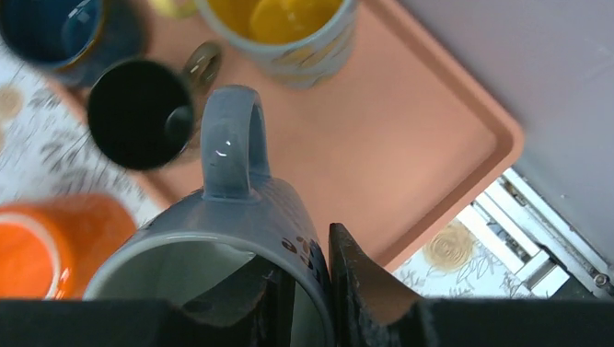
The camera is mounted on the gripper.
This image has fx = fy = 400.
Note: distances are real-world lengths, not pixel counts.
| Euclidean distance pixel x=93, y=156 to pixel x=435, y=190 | 29 cm |
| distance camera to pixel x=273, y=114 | 32 cm |
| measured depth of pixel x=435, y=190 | 30 cm |
